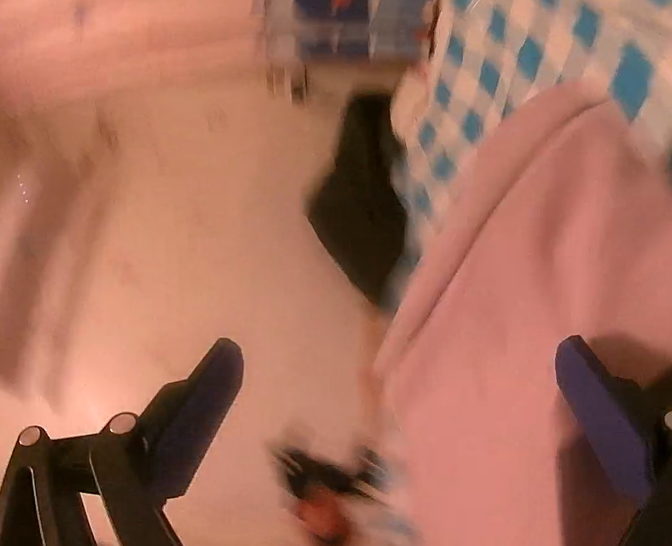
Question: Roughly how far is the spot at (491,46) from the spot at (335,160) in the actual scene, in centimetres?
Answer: 70.6 cm.

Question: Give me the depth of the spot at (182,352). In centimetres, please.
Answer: 112.8 cm.

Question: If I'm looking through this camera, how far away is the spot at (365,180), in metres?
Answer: 1.021 m.

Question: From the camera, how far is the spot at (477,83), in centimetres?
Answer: 58.8 cm.

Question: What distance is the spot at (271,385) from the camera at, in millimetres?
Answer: 1080 mm.

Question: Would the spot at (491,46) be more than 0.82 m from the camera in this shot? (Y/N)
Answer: N.

